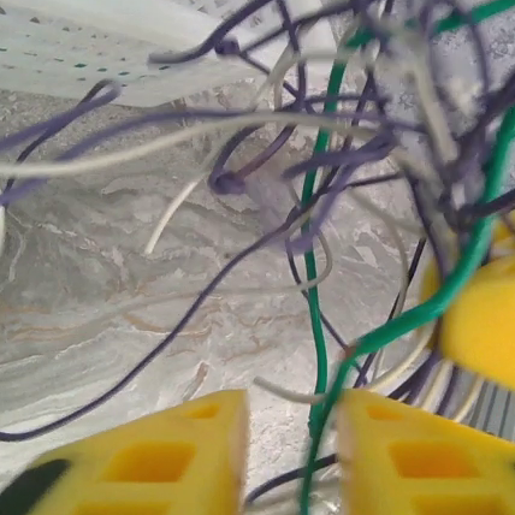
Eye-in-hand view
1. Side offset from my fingertips to the white basket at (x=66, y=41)? (in millimetres) Use signs: + is right.
-75
2. Along the approach direction, how far is the white basket past the fingertips? (in millimetres)
99
